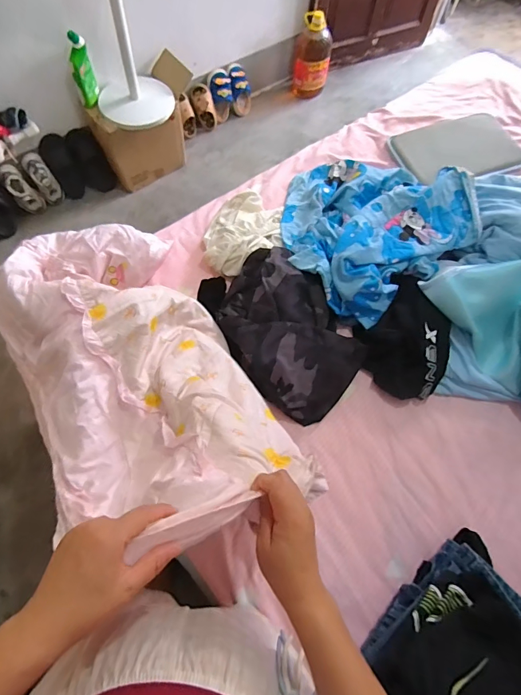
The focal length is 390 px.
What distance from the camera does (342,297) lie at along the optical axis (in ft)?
2.886

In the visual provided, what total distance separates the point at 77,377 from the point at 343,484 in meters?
0.552

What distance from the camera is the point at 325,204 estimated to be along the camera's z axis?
1.016 m

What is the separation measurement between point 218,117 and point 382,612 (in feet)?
6.967

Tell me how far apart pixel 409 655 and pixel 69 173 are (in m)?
1.972

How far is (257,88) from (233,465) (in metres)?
2.226

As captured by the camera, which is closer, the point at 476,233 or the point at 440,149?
the point at 476,233

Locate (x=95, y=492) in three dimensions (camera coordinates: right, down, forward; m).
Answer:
(-0.272, 0.239, 0.647)

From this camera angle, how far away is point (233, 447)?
0.508m

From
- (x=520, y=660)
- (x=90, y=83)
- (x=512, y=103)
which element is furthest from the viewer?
(x=90, y=83)

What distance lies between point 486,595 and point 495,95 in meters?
1.515

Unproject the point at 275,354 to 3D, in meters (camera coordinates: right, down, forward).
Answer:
(0.032, 0.014, 0.818)

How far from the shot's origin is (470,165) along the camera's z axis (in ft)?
3.840

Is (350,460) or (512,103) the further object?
(512,103)

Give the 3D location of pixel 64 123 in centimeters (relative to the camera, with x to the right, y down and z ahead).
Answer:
(-80.3, -91.5, 161.0)

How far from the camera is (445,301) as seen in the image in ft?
2.879

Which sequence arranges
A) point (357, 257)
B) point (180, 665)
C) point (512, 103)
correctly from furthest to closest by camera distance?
point (512, 103)
point (357, 257)
point (180, 665)

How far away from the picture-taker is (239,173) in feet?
6.205

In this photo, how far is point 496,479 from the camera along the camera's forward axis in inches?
32.94

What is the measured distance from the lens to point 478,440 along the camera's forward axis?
0.864 m

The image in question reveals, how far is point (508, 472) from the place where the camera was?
84.5 cm

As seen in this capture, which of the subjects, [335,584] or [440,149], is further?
[440,149]

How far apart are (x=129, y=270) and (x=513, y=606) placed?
0.996 m
